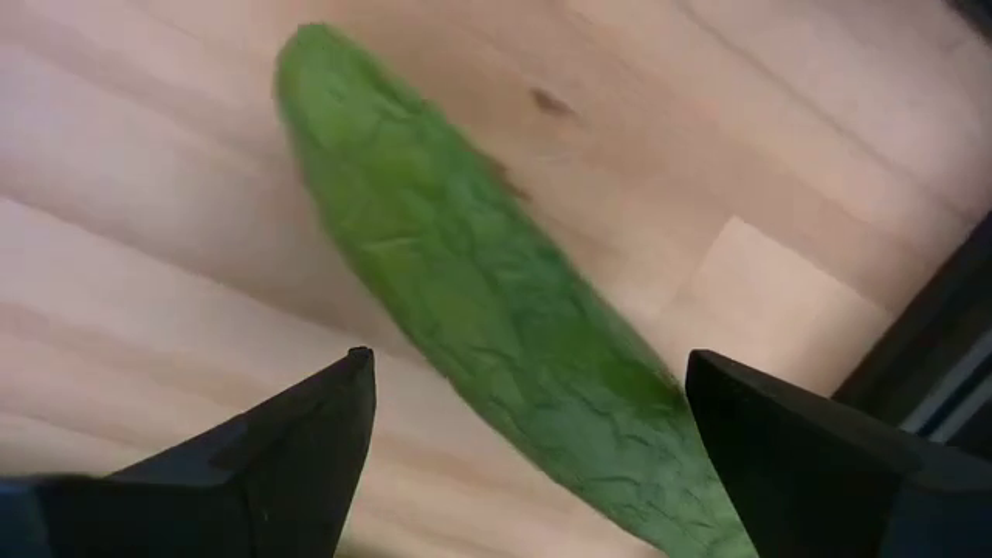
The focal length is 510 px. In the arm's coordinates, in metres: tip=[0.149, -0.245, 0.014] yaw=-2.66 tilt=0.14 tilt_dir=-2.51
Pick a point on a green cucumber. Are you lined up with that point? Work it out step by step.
Green cucumber: at (482, 341)
Going straight down, the gripper lands at: (542, 369)
Gap right in the image ≈ -0.013 m
Gap up in the image ≈ 0.011 m
Image right, in the arm's axes = (cos(yaw), sin(yaw)) = (cos(-2.66), sin(-2.66)) = (-0.886, -0.463)
Image up, in the arm's axes = (-sin(yaw), cos(yaw)) = (0.463, -0.886)
Move = gap right × image right + gap up × image up = -0.013 × (-0.886, -0.463) + 0.011 × (0.463, -0.886) = (0.017, -0.004) m
Target = tip + move = (0.149, -0.245) + (0.017, -0.004) = (0.166, -0.249) m
Distance to move = √(0.017² + (-0.004)²) = 0.017 m
Lined up (within 0.02 m)? 0.017 < 0.02, so yes
